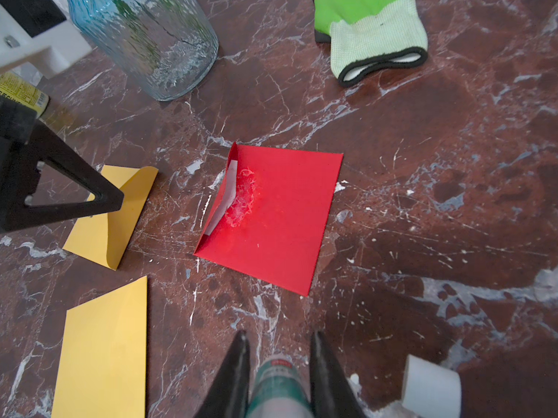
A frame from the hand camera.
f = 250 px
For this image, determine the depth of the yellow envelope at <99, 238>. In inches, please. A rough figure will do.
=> Around 11 inches.
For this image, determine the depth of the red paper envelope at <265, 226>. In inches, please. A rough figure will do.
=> Around 8 inches.
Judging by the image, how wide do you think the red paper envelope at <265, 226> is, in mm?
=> 99 millimetres or so.
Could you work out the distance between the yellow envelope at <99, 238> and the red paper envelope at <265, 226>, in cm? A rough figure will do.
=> They're about 21 centimetres apart.
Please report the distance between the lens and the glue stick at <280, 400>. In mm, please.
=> Estimated at 64 millimetres.
